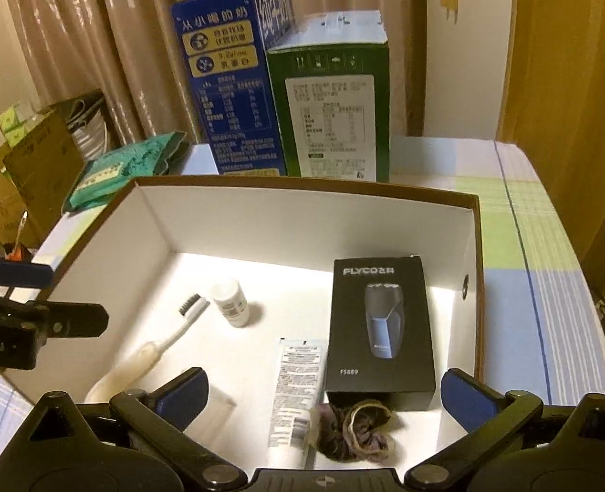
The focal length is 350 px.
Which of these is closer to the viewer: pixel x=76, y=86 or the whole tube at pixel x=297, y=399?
the whole tube at pixel x=297, y=399
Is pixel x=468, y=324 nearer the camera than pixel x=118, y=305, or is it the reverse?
pixel x=468, y=324
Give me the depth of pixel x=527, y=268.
0.333 metres
